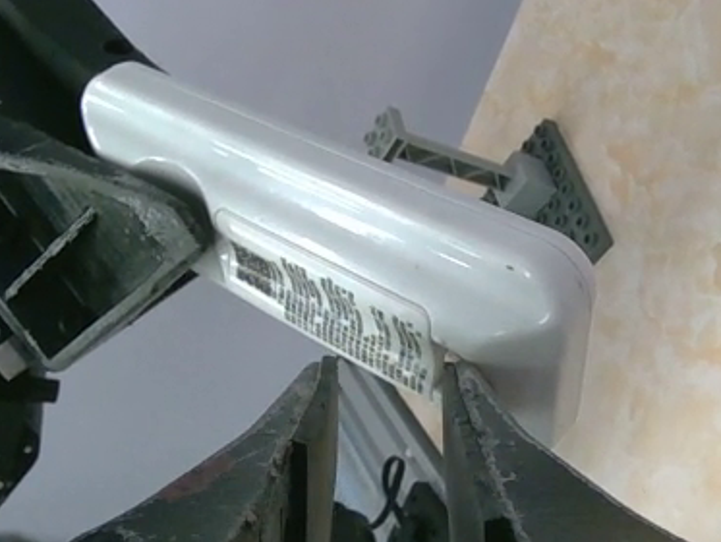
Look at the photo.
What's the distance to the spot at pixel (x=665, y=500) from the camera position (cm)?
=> 45.9 cm
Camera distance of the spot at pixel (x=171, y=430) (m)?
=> 0.827 m
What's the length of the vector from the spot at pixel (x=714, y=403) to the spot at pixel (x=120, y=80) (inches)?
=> 14.5 in
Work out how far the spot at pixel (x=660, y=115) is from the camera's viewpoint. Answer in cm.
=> 52.3 cm
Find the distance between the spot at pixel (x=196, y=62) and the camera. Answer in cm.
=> 68.2 cm
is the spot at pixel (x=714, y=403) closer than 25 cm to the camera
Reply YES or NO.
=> NO
